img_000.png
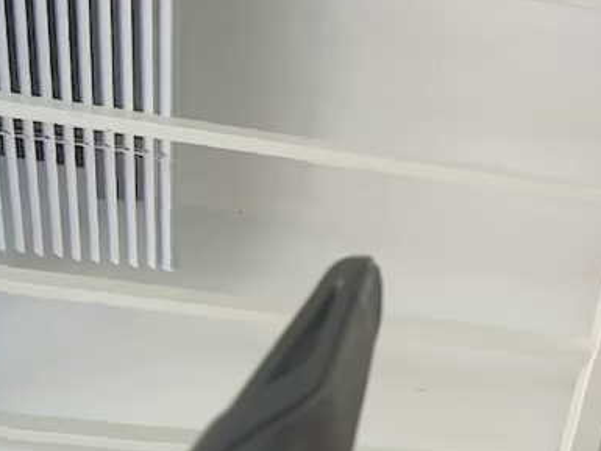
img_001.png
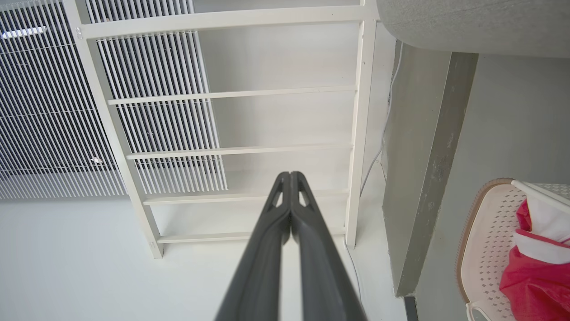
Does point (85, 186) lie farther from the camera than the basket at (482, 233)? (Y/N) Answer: Y
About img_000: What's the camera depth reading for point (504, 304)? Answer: approximately 108.7 centimetres
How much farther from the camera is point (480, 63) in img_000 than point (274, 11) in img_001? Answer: 34.7 centimetres
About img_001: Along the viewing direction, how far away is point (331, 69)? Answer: approximately 93.3 centimetres
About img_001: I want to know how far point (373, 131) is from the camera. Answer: approximately 102.9 centimetres
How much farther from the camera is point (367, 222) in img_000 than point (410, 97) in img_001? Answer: 34.0 centimetres
